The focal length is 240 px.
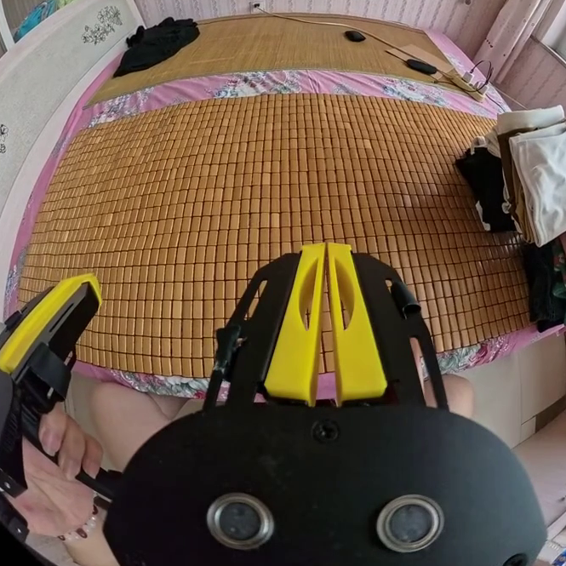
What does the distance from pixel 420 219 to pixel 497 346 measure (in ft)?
1.273

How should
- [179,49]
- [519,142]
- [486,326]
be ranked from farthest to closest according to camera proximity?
[179,49] > [486,326] > [519,142]

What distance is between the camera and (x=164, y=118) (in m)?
0.658

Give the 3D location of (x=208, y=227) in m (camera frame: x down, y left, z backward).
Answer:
(-0.124, 0.176, -0.541)

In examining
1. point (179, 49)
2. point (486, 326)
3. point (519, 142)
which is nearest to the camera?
point (519, 142)

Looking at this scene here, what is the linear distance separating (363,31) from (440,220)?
4.153 ft

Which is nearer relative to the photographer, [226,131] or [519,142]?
[519,142]

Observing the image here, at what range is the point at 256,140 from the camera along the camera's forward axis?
0.599m

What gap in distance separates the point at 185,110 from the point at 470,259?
1.002 meters

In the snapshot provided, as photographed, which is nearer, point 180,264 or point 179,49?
point 180,264

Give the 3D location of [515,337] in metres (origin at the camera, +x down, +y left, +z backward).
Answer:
(0.173, -0.580, -0.419)

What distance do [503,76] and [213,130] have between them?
209.5 centimetres

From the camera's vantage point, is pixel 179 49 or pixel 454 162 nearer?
pixel 454 162

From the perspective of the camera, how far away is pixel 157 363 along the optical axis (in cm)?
47.2

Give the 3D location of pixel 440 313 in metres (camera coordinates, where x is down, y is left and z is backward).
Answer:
(0.080, -0.344, -0.456)

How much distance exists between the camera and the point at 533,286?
0.415m

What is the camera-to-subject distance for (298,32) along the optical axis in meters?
0.791

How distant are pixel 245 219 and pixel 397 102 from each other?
27.29 inches

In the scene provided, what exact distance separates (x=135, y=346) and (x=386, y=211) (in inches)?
26.05

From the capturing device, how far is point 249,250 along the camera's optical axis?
51.9 centimetres

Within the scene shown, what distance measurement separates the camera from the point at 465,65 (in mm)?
703

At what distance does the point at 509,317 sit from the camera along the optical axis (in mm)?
431

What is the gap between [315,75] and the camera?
675 mm
